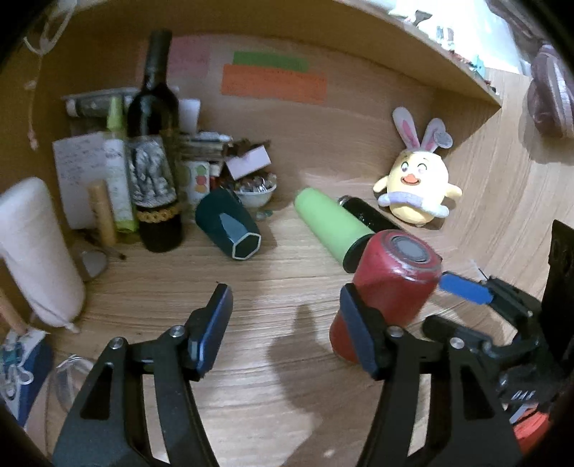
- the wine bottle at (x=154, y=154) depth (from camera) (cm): 20.5
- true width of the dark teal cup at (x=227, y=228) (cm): 6.3
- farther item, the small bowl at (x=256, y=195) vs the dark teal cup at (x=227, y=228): small bowl
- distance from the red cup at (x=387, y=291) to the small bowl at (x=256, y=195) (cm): 28.6
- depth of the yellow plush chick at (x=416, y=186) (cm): 41.0
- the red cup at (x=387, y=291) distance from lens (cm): 12.3
